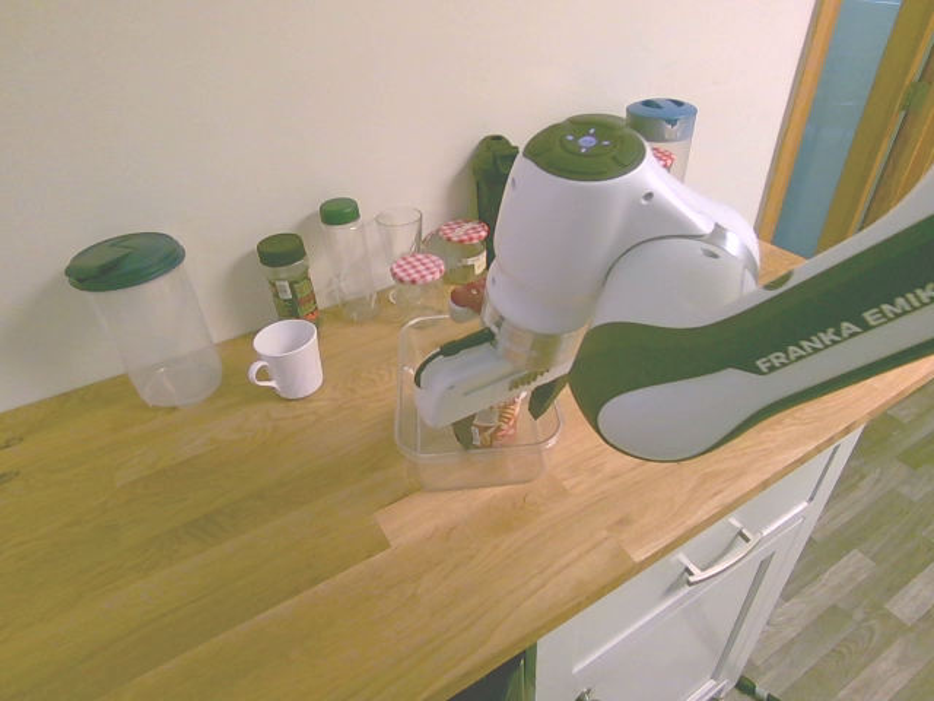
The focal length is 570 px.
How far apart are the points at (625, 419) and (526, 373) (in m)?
0.191
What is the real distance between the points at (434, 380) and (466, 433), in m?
0.119
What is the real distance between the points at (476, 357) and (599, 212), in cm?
16.5
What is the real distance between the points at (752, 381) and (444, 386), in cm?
22.8
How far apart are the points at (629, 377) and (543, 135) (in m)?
0.156
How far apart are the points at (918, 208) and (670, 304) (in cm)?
11.1
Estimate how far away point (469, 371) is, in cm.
44.3
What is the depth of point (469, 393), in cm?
47.0
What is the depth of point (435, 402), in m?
0.453
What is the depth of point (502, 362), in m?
0.456
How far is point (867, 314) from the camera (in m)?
0.234
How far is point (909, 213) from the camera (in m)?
0.222
